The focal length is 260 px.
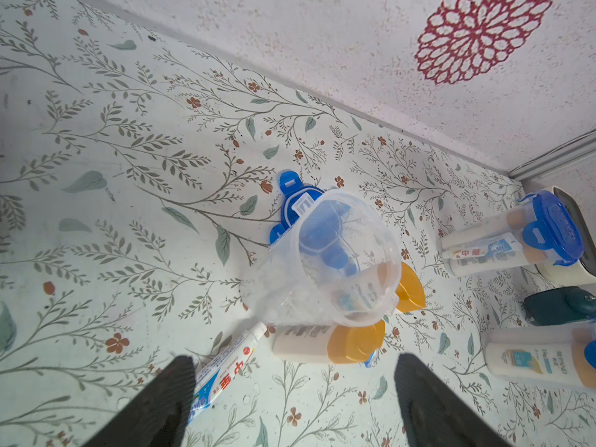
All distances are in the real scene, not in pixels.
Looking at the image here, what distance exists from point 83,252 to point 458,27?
51.8 cm

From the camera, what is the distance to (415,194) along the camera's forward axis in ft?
1.425

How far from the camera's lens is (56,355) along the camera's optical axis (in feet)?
0.621

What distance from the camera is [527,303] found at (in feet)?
1.528

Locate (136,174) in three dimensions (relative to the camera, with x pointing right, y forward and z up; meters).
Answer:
(-0.157, 0.253, 0.045)

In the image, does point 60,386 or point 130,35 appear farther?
point 130,35

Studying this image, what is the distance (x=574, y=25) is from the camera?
1.215 feet

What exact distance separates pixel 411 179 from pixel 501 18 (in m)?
0.235

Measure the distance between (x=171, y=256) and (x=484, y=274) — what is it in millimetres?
499

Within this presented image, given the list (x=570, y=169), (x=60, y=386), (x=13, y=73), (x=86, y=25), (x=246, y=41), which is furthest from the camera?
(x=570, y=169)

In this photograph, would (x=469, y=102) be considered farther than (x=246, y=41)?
Yes

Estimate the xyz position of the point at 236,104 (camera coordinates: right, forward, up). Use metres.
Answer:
(-0.080, 0.333, 0.145)

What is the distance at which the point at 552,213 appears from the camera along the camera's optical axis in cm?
32.0

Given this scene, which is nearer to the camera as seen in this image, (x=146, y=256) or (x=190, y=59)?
(x=146, y=256)

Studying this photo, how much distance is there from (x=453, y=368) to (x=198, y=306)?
341 mm

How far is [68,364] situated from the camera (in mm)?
190

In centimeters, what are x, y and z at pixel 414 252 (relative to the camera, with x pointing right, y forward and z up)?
(17.6, 38.6, -4.1)

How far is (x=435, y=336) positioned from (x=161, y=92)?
0.450 metres

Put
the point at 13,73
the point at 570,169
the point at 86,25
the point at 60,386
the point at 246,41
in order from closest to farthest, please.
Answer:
1. the point at 60,386
2. the point at 13,73
3. the point at 86,25
4. the point at 246,41
5. the point at 570,169

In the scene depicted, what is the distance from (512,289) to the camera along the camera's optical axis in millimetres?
475

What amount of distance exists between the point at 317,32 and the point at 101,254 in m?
0.361

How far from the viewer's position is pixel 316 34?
0.357 metres

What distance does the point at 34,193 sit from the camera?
0.214 m
